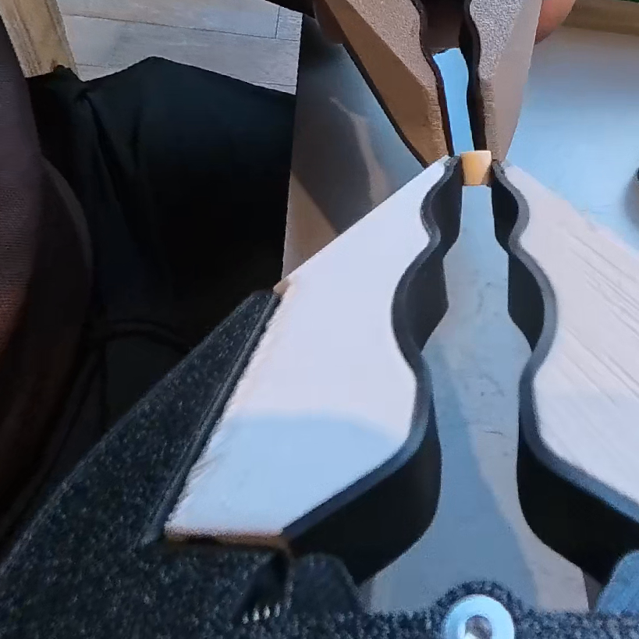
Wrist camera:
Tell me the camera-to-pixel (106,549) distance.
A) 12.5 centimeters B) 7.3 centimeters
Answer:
B
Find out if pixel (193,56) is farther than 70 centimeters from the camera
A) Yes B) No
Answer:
A
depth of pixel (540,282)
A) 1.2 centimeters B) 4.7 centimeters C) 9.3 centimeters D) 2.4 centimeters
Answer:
C
